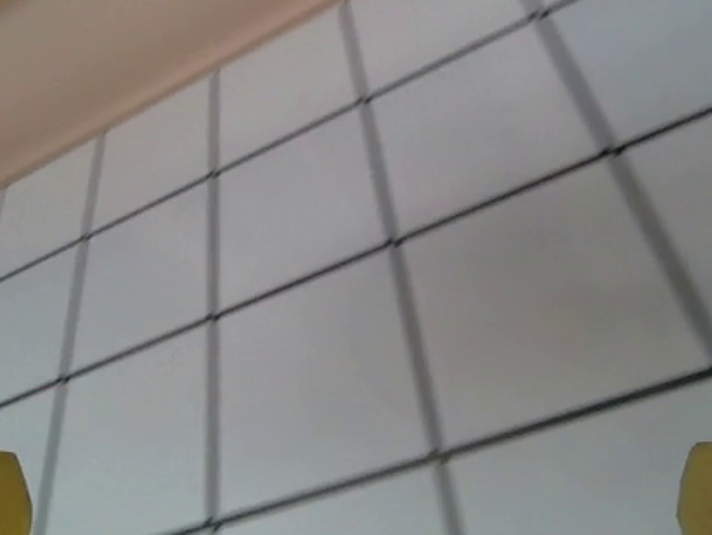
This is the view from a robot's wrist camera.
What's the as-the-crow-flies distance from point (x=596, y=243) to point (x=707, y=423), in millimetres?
Best guess: 77 millimetres.
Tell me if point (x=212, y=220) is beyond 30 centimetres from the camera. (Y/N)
Y
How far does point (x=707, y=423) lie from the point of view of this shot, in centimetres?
It's roughly 21.7 centimetres from the lens.
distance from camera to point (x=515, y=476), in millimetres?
I'd estimate 236 millimetres.
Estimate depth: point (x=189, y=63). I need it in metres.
The camera is 0.483 metres from point (x=189, y=63).
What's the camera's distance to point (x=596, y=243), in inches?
About 10.4 inches.
